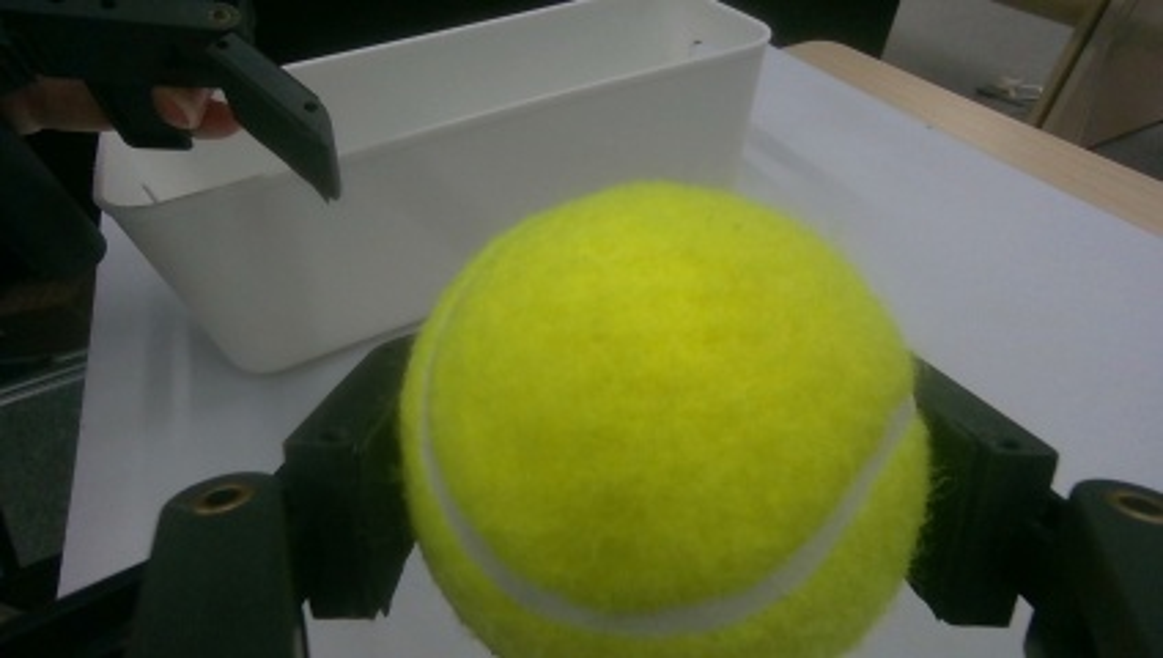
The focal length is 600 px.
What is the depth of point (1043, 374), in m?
0.248
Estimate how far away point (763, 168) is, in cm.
36.4
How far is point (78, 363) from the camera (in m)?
1.219
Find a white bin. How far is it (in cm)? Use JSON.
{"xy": [453, 176], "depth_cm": 23.3}
